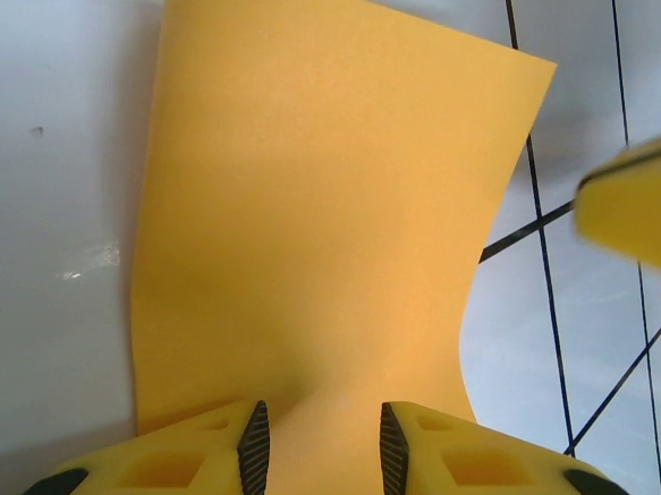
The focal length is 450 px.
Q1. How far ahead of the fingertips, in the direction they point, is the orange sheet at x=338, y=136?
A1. approx. 24 millimeters

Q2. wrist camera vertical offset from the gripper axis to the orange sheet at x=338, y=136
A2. up: 54 millimeters

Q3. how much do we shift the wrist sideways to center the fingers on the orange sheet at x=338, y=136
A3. right: 3 millimeters

